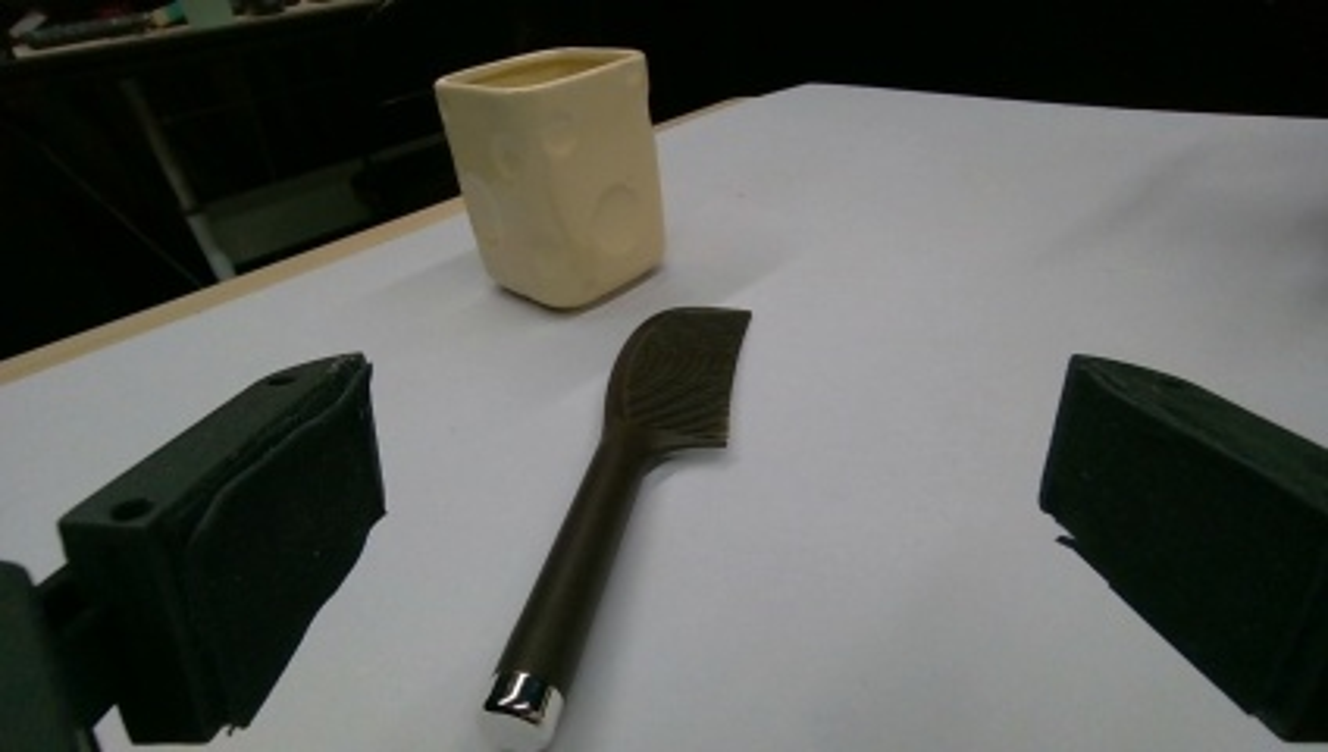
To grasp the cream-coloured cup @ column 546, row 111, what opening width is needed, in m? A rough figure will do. 0.10 m or so.
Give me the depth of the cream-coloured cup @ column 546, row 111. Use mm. The depth is 288 mm.
